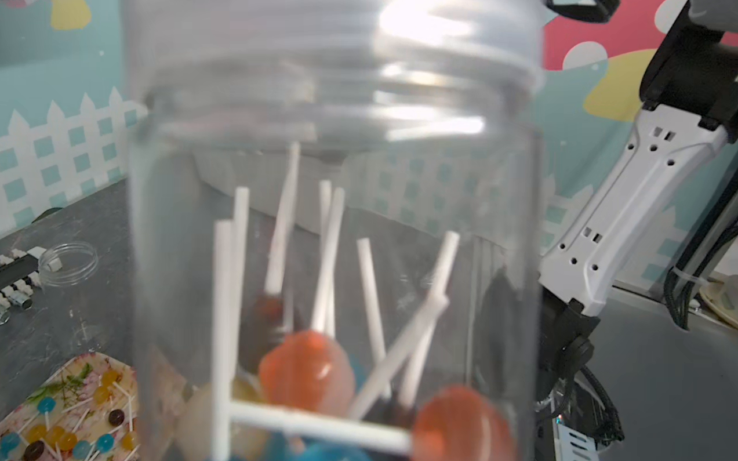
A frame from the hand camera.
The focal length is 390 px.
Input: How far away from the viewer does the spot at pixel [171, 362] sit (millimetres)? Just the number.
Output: 69
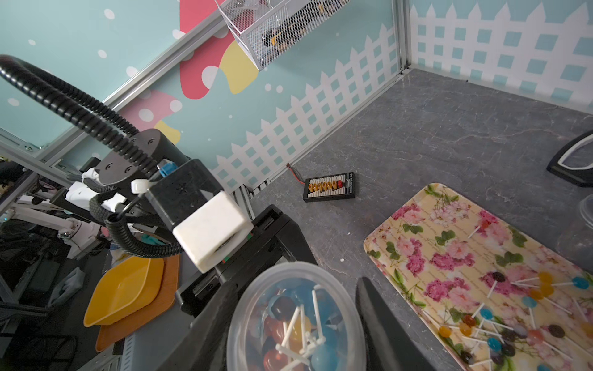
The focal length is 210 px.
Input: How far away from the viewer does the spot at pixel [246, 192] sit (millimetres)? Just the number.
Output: 752
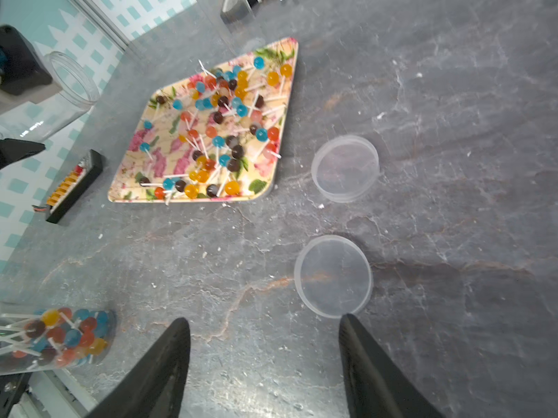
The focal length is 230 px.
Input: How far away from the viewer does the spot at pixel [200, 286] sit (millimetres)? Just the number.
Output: 234
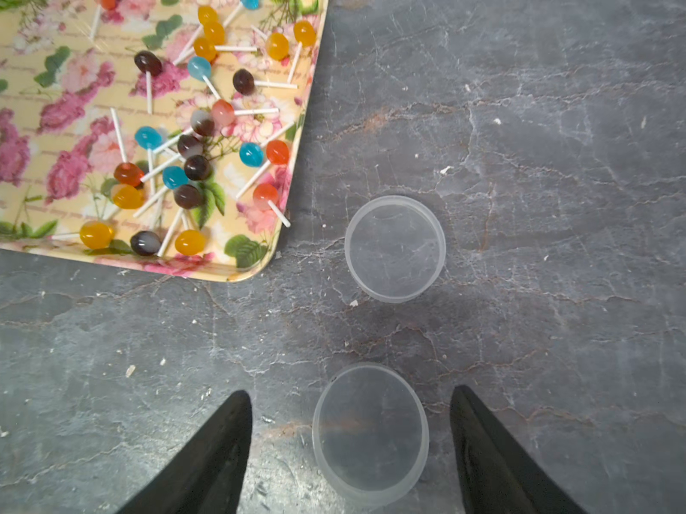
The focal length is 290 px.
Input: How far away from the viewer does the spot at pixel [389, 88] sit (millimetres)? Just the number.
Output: 194
